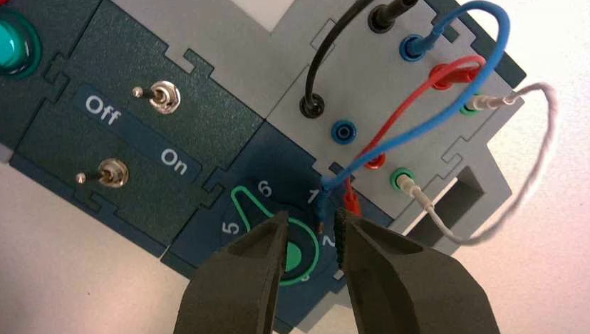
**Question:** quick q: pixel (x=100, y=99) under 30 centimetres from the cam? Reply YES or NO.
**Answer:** YES

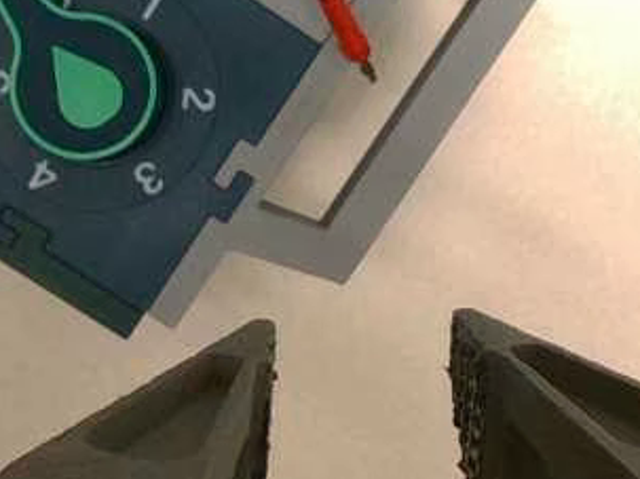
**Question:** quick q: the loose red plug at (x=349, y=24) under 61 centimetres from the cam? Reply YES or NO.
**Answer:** YES

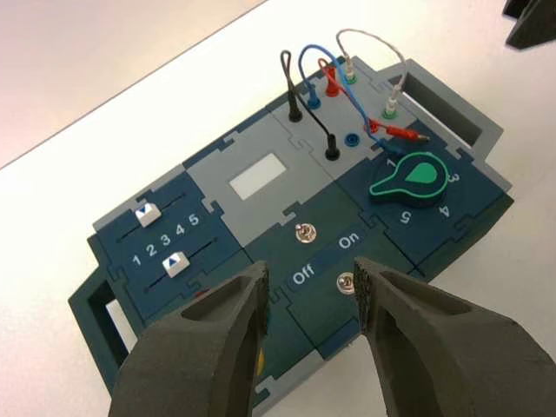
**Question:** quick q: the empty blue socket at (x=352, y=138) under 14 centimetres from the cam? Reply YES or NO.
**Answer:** NO

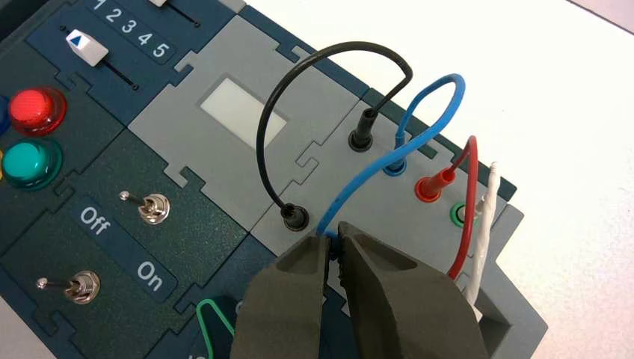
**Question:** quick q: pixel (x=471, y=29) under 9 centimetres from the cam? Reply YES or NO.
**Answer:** NO

